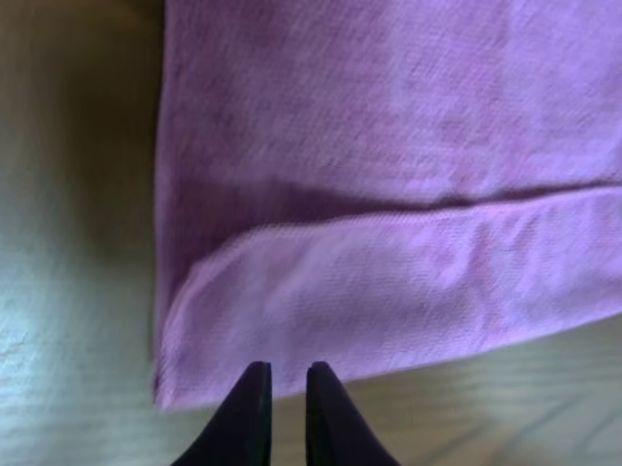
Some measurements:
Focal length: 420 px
> From this vantage point, how far off is pixel (581, 387)? Answer in a sentence.
Its depth is about 30.1 centimetres.
> How far apart are pixel (65, 188) and pixel (66, 369) in real space, point to point? Answer in a sentence.
It's about 6.4 centimetres.
> How much distance separates the camera from pixel (62, 320)? Answer in a sentence.
It's about 13.9 centimetres away.
> How far is pixel (581, 387) away from pixel (579, 321)? Tell me briefly.
Straight line: 6.0 centimetres.
> From the camera's point of view, is pixel (517, 272) or pixel (65, 188) farther away? Tell me briefly.
Farther: pixel (517, 272)
